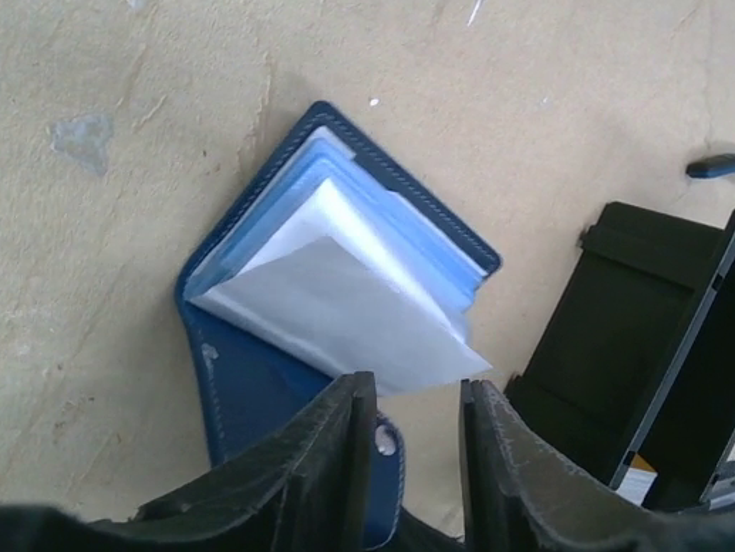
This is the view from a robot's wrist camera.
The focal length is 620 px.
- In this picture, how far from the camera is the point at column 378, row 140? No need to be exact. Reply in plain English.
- 239 millimetres or so.
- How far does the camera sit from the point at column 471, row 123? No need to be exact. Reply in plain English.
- Approximately 259 millimetres.
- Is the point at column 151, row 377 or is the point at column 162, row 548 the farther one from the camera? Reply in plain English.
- The point at column 151, row 377 lies farther out.
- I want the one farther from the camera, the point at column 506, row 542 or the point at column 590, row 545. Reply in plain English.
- Farther: the point at column 506, row 542
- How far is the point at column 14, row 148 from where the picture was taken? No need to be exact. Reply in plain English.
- The point at column 14, row 148 sits about 181 millimetres away.
